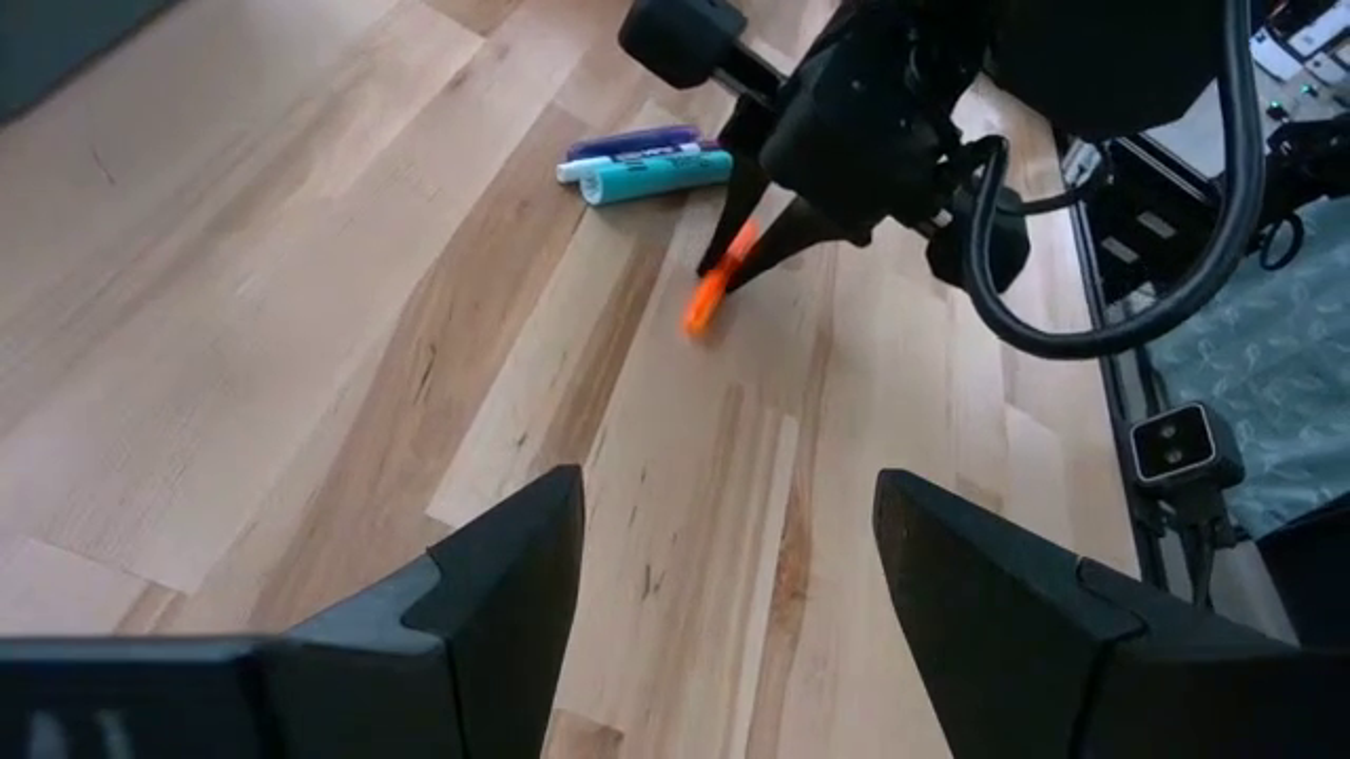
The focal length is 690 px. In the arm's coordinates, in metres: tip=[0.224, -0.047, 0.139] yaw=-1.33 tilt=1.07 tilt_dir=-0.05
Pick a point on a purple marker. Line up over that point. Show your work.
Purple marker: pixel (614, 146)
Spot straight below the gripper: (498, 695)
Gap right in the image ~ 0.010 m
Gap up in the image ~ 0.258 m
Image right, in the arm's axes = (cos(yaw), sin(yaw)) = (cos(-1.33), sin(-1.33)) = (0.238, -0.971)
Image up, in the arm's axes = (-sin(yaw), cos(yaw)) = (0.971, 0.238)
Move = gap right * image right + gap up * image up = 0.010 * (0.238, -0.971) + 0.258 * (0.971, 0.238) = (0.253, 0.052) m
Target = tip + move = (0.224, -0.047) + (0.253, 0.052) = (0.477, 0.005) m
Length of the move = sqrt(0.253**2 + 0.052**2) = 0.258 m
Lined up before moving (within 0.02 m)? 0.258 >= 0.02, so no
